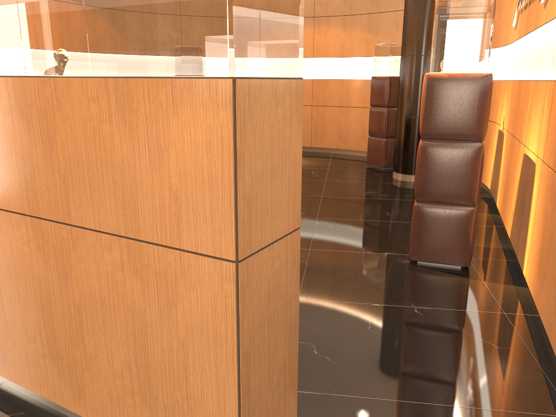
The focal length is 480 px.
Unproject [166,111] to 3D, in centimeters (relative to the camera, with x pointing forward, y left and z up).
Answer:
(139, 32, 28)

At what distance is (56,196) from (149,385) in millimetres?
751

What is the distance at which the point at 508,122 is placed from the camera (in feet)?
16.5

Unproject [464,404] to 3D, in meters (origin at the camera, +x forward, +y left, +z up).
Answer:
(2.23, -0.86, -0.90)

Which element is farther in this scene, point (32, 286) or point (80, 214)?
point (32, 286)

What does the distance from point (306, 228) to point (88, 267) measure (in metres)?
3.25

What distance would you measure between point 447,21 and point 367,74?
5.69 m

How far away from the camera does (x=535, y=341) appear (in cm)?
277

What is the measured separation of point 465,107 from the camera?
11.4 ft

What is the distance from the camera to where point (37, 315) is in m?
1.97

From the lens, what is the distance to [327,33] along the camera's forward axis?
30.2 feet

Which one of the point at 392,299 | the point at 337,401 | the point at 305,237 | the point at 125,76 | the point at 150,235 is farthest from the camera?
the point at 305,237

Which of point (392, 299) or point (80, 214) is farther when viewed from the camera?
point (392, 299)

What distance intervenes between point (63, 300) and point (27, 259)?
234mm

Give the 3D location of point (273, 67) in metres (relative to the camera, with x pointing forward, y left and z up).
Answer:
(1.43, 0.01, 0.42)

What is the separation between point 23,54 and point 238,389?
1333 millimetres

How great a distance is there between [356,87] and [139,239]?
26.8 feet

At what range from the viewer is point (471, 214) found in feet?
12.0

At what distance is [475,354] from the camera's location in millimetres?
2627

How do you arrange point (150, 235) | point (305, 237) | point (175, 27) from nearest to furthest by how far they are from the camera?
point (175, 27) → point (150, 235) → point (305, 237)

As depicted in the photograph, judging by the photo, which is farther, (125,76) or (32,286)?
(32,286)

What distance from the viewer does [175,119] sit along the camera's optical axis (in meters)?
1.38

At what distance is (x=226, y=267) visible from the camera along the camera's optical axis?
141 cm
